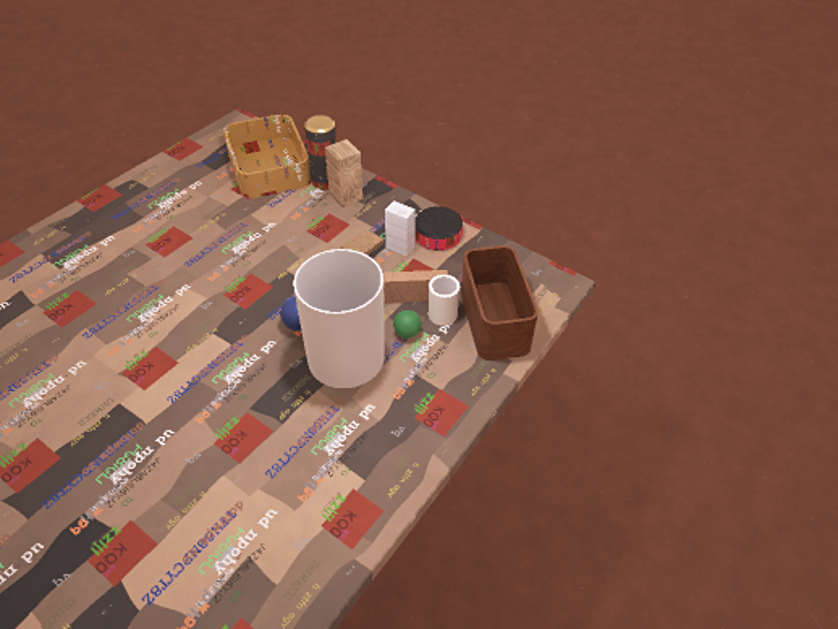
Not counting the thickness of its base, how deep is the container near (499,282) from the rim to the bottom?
approx. 3.1 inches
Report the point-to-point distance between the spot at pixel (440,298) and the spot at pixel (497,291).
approx. 5.1 inches
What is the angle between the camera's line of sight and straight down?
approx. 41°
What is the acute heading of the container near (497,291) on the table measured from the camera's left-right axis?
approx. 80°
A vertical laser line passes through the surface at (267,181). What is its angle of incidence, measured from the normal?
approx. 90°
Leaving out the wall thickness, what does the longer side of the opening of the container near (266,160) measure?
approx. 6.4 inches
